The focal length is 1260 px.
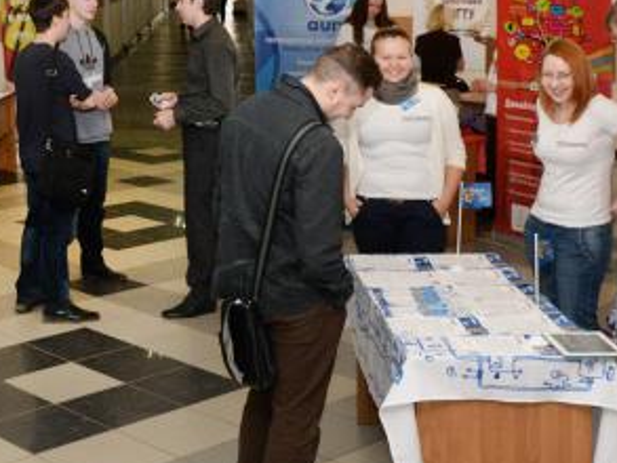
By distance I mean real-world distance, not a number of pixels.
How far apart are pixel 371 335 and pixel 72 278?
3577mm

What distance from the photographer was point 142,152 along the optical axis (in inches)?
480

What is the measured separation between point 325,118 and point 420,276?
984 millimetres

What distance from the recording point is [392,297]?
4.19 m

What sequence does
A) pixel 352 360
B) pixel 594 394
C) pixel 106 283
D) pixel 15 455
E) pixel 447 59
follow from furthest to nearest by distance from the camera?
pixel 447 59, pixel 106 283, pixel 352 360, pixel 15 455, pixel 594 394

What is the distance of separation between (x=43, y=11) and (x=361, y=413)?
8.37 feet

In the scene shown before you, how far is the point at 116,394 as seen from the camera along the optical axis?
537 centimetres

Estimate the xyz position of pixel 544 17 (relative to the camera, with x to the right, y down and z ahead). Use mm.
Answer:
(1412, -1286, 7759)

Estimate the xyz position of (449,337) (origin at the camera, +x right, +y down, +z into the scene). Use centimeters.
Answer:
(42, 32, 380)

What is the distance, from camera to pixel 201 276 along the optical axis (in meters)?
6.57

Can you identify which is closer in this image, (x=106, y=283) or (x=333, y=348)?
(x=333, y=348)

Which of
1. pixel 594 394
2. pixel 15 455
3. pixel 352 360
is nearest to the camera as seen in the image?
pixel 594 394

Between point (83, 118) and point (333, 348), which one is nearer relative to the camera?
point (333, 348)

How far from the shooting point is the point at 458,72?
9.39 meters

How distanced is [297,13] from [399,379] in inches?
254

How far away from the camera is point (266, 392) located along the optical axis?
3955mm

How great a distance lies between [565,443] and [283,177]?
45.1 inches

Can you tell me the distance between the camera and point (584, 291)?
4.71m

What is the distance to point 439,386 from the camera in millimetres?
3654

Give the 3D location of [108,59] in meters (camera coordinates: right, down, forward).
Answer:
(-1.07, -0.91, 6.68)

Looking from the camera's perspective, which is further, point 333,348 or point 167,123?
point 167,123

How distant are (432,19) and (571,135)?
4.76 metres

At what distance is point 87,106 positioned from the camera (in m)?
6.27
